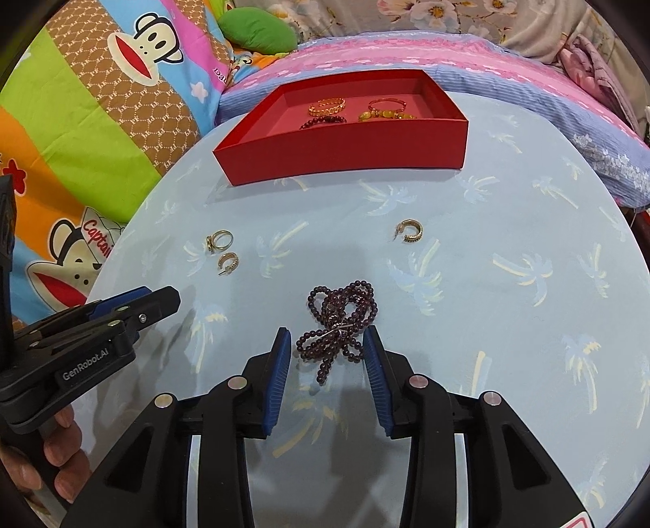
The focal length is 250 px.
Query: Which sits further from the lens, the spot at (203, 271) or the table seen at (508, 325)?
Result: The spot at (203, 271)
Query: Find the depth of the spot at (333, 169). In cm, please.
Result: 22.2 centimetres
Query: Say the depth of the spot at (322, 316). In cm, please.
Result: 14.8 centimetres
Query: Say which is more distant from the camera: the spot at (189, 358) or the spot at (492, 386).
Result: The spot at (189, 358)
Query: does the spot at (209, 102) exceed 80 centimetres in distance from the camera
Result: No
